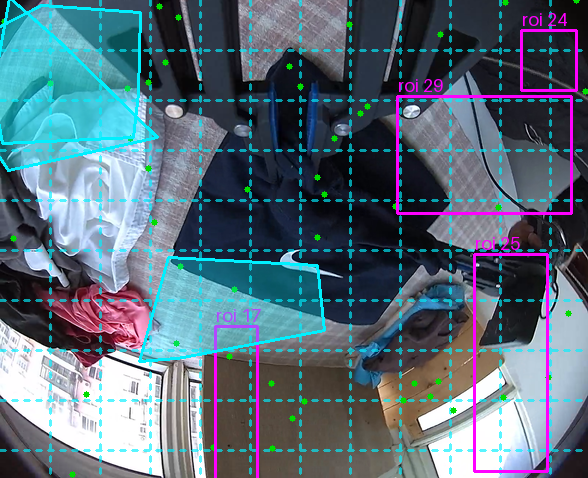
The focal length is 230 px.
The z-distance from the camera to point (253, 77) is 16.9 centimetres.
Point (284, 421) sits 37.5 centimetres from the camera.
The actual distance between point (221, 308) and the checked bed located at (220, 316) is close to 2.4 centimetres.
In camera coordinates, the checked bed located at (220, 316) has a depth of 35.2 centimetres.
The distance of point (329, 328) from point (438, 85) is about 45.4 centimetres.
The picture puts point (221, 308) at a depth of 34.0 centimetres.
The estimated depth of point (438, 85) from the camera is 5.3 centimetres.
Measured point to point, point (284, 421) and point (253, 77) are 60.1 centimetres apart.
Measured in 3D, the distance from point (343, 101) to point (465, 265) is 26.9 centimetres.
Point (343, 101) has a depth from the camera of 6.9 centimetres.
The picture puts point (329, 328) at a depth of 43.4 centimetres.
